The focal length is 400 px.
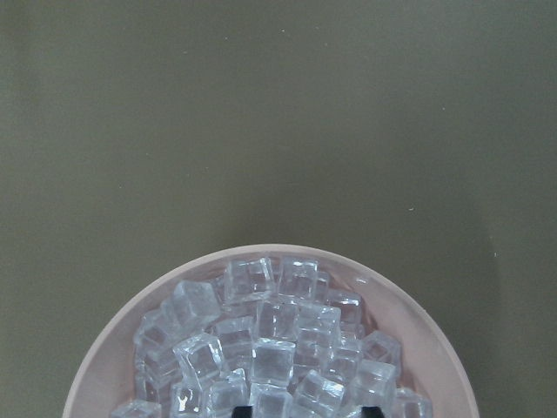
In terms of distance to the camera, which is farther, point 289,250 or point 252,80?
point 252,80

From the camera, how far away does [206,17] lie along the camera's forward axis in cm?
30.6

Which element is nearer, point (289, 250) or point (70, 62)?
point (289, 250)

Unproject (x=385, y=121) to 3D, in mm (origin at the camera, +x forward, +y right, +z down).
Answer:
(303, 79, -67)

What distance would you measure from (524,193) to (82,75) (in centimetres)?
34.1

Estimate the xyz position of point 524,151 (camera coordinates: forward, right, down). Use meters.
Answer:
(0.303, 0.184, -0.045)

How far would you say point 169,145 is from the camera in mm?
298

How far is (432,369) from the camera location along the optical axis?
0.216m

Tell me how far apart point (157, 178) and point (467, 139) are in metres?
0.233

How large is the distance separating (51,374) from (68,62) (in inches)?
8.92

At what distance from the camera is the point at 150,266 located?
0.292m

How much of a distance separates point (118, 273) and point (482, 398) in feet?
0.906

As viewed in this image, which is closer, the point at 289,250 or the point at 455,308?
the point at 289,250

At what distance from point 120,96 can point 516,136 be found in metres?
0.298

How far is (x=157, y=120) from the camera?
0.299 metres

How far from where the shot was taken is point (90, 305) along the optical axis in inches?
11.36

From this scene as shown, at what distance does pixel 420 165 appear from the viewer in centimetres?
30.1

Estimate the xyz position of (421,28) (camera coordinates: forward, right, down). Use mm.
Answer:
(309, 109, -140)

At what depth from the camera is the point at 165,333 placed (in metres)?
0.217

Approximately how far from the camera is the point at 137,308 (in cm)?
20.0

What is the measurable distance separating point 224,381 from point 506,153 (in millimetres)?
256
